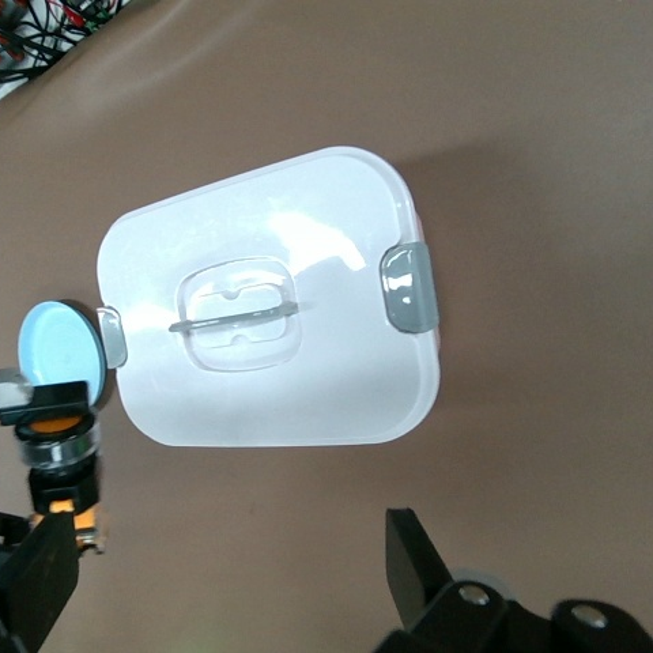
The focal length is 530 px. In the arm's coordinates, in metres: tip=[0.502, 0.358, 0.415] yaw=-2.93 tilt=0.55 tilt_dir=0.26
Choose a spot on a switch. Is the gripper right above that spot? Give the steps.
Switch: pixel (63, 456)
Spot straight below the gripper: (436, 361)
Offset right in the picture ≈ -0.188 m
Offset up in the picture ≈ -0.046 m
Picture right, in the arm's axes = (cos(yaw), sin(yaw)) = (cos(-2.93), sin(-2.93)) = (-0.978, -0.210)
Picture up, in the arm's axes = (-sin(yaw), cos(yaw)) = (0.210, -0.978)
Move = offset right × picture right + offset up × picture up = -0.188 × (-0.978, -0.210) + (-0.046) × (0.210, -0.978) = (0.174, 0.084) m
New position = tip + move = (0.502, 0.358) + (0.174, 0.084) = (0.676, 0.442) m
Length of the move = √(0.174² + 0.084²) = 0.193 m
Lined up (within 0.02 m)? 0.193 ≥ 0.02, so no
